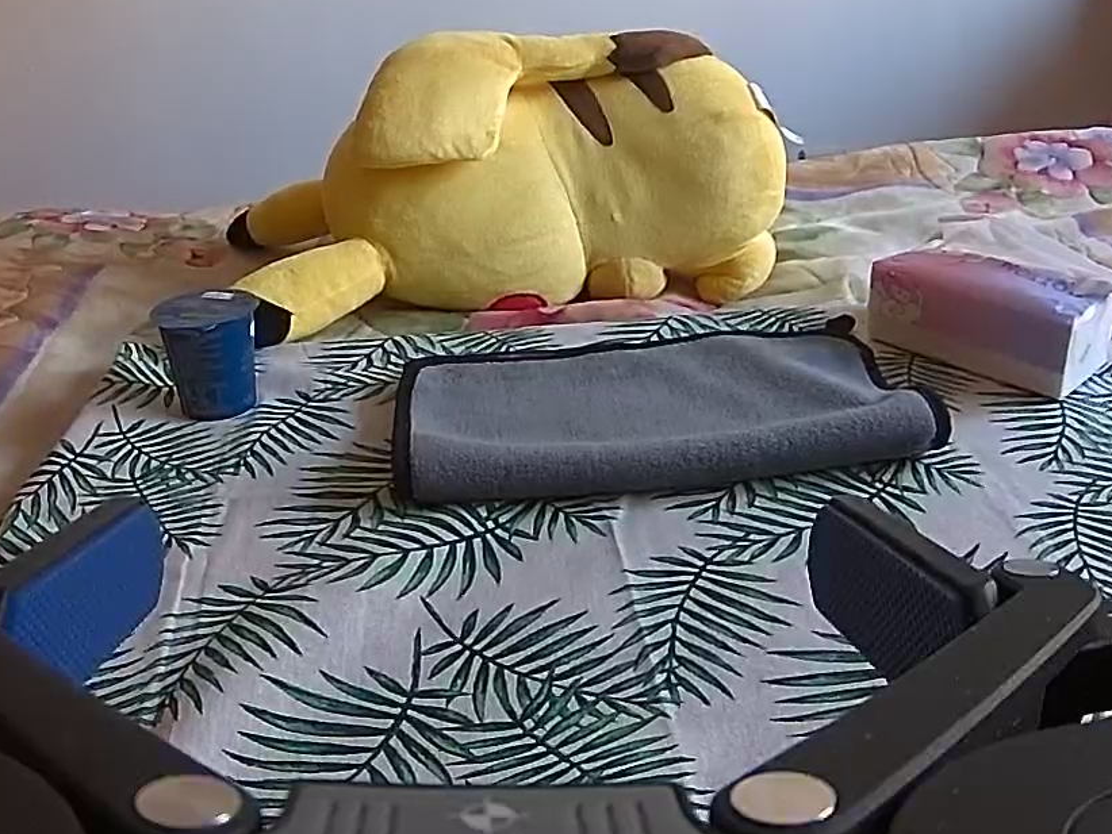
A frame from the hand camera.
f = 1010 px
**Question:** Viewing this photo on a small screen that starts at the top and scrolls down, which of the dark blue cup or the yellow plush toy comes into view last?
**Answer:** the dark blue cup

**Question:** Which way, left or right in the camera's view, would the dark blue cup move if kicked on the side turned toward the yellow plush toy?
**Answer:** left

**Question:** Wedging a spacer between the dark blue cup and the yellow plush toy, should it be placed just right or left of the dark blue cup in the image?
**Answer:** right

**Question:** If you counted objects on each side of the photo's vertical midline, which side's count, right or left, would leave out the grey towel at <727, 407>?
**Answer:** left

